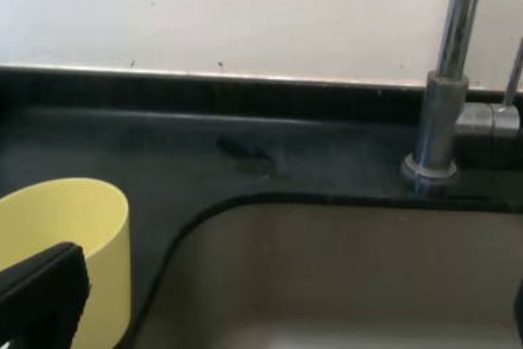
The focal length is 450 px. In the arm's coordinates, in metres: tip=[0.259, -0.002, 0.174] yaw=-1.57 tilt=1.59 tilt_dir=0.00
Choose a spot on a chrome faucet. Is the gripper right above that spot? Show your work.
Chrome faucet: pixel (459, 34)
Spot straight below the gripper: below the picture
Offset right in the picture ≈ 0.130 m
Offset up in the picture ≈ 0.302 m
Picture right, in the arm's axes = (cos(yaw), sin(yaw)) = (cos(-1.57), sin(-1.57)) = (0.001, -1.000)
Picture up, in the arm's axes = (-sin(yaw), cos(yaw)) = (1.000, 0.001)
Move = offset right * picture right + offset up * picture up = 0.130 * (0.001, -1.000) + 0.302 * (1.000, 0.001) = (0.302, -0.130) m
Target = tip + move = (0.259, -0.002) + (0.302, -0.130) = (0.561, -0.132) m
Distance to move = sqrt(0.302^2 + (-0.130)^2) = 0.329 m
Lined up (within 0.02 m)? 0.329 >= 0.02, so no
